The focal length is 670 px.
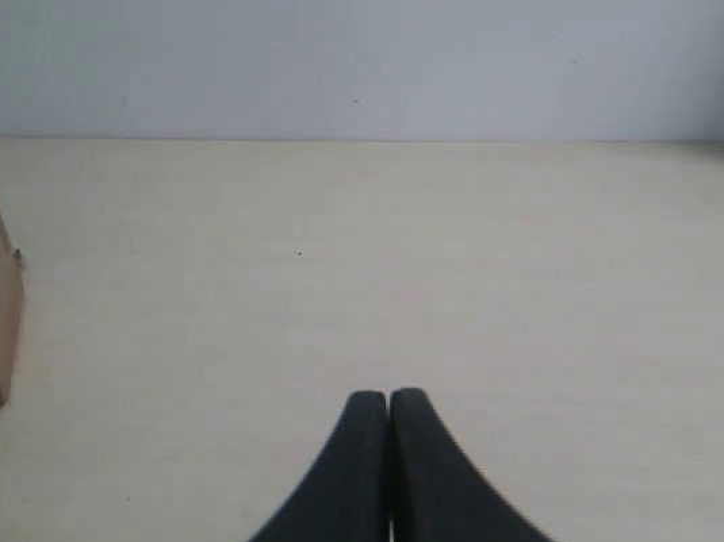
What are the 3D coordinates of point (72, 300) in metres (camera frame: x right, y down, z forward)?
(-0.203, 0.021, 0.478)

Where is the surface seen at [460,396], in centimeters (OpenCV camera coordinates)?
(5.6, 7.1, 37.9)

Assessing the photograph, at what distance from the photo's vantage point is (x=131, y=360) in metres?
0.423

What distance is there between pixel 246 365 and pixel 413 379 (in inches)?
4.03

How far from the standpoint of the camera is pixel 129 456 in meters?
0.359

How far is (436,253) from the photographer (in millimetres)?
505

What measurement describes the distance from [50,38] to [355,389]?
20.42 inches

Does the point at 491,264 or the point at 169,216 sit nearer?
the point at 491,264

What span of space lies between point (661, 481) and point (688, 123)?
423mm

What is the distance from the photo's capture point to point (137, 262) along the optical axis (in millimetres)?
516

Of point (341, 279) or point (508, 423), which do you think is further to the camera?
point (341, 279)

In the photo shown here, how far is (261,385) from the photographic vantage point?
0.397 m

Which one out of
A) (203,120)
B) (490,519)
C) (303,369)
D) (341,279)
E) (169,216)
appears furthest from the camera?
(203,120)

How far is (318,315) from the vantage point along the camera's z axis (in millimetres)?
449

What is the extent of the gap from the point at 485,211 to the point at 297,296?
18.4 centimetres

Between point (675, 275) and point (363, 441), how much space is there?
42.9 cm

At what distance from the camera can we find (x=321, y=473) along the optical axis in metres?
0.089

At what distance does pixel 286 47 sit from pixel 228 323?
1.053 feet

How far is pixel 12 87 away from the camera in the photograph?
2.342 ft

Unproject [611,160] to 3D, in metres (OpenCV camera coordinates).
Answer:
(0.233, -0.104, 0.620)

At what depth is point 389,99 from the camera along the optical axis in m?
0.659

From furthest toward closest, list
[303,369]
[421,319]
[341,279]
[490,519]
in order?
1. [341,279]
2. [421,319]
3. [303,369]
4. [490,519]

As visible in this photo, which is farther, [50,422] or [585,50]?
[585,50]
